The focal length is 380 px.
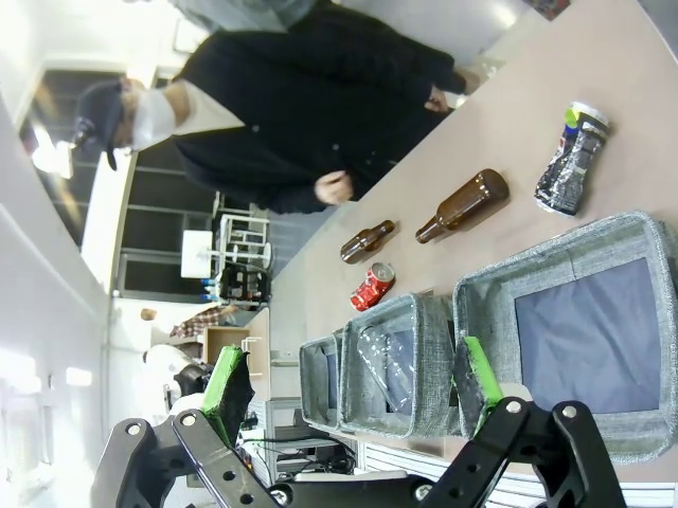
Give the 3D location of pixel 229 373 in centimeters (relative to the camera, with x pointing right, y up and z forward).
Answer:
(-3.9, -3.9, 12.8)

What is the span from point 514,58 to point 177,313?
17.466 feet

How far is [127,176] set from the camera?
5406mm

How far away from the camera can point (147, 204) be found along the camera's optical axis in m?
5.579

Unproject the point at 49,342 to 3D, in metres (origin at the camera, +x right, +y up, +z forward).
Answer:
(-2.503, -0.703, 2.617)

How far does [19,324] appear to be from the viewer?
6.876ft

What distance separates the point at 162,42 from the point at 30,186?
10.812ft

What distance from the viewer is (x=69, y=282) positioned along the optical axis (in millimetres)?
3243

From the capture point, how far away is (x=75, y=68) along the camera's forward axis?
4.106 m

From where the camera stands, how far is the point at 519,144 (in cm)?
49.4

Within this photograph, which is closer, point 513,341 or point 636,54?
point 636,54

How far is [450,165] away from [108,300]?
544.0 cm

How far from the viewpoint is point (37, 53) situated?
3.422 m

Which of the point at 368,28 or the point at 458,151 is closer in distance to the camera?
the point at 458,151

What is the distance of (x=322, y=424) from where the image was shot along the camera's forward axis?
896mm

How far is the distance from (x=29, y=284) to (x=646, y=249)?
3.394 meters

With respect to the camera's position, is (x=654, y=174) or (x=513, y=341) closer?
(x=654, y=174)

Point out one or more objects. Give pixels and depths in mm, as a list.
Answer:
- basket (551, 255): 391 mm
- black-silver can (571, 159): 364 mm
